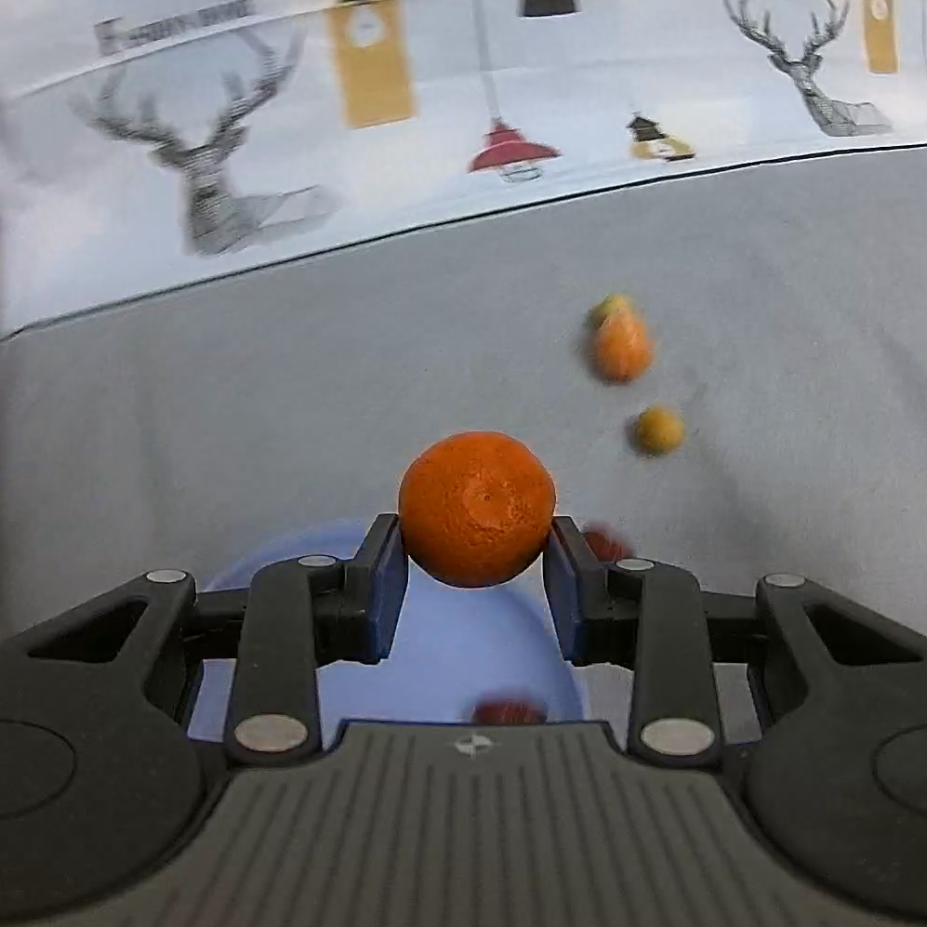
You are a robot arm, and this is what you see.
Input: If a robot that mixes up left and right were told to grab the one on the right in this view, which of the orange fruit at (x=622, y=346) or the orange tangerine at (x=476, y=507) would it grab?
1: the orange tangerine
2: the orange fruit
Output: 1: the orange tangerine
Input: If the orange fruit at (x=622, y=346) started tipping sideways toward the orange tangerine at (x=476, y=507), which side of the orange fruit at (x=622, y=346), right or left as the camera sees it, would need a brace?
1: right
2: left
Output: 2: left
Input: Would `dist(the orange tangerine at (x=476, y=507)) > dist(the orange fruit at (x=622, y=346))` evaluate to true, with dist measured from the camera?
1: no
2: yes
Output: 1: no
